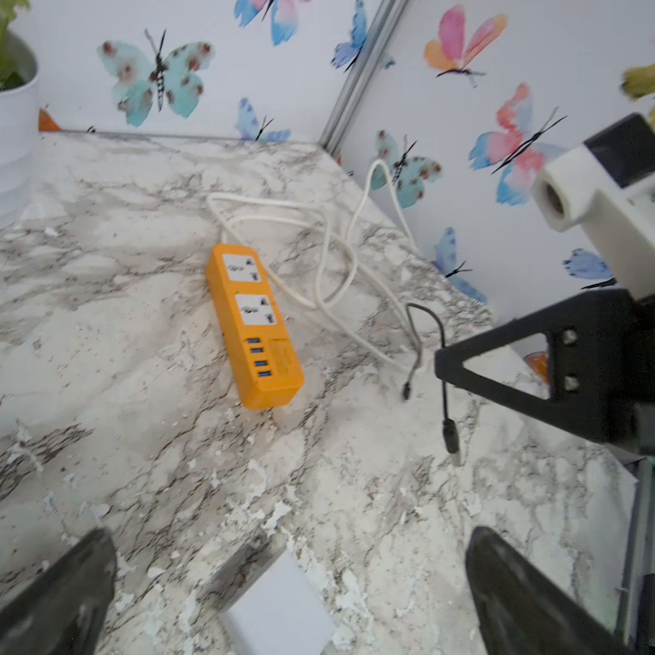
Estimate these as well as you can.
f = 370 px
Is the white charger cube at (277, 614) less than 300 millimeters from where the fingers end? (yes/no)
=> Yes
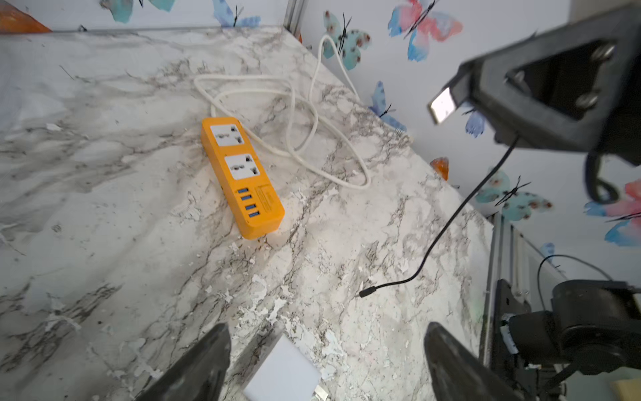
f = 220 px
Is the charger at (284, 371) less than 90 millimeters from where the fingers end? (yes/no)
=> No
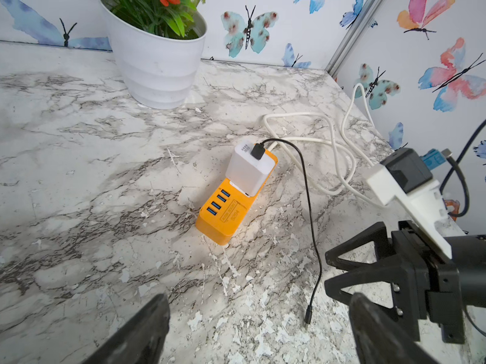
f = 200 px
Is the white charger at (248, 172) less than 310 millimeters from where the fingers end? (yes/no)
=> Yes
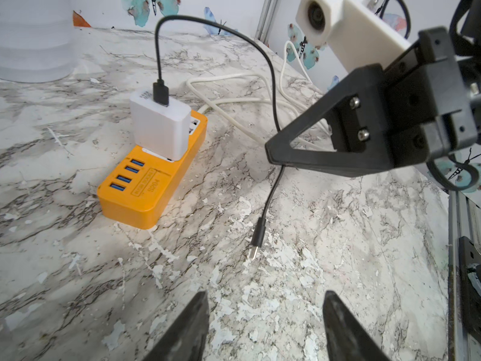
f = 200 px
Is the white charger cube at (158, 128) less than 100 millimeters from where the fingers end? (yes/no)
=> No
